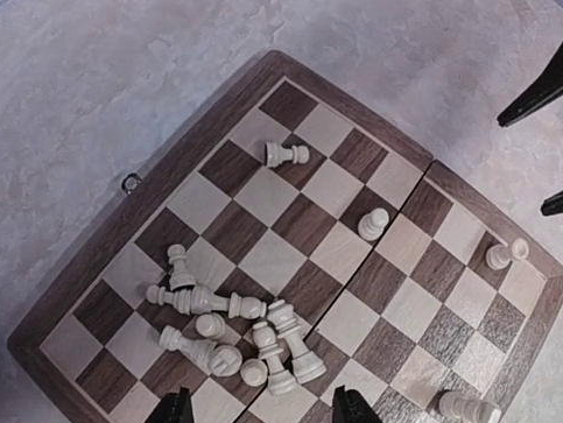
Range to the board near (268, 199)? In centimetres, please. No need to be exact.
Around 26 centimetres.
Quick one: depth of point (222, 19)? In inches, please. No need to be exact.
About 13 inches from the camera.
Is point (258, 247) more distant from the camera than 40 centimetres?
no
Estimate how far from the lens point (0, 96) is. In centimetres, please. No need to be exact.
Point (0, 96) sits about 30 centimetres away.
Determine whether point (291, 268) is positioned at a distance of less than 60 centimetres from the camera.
yes
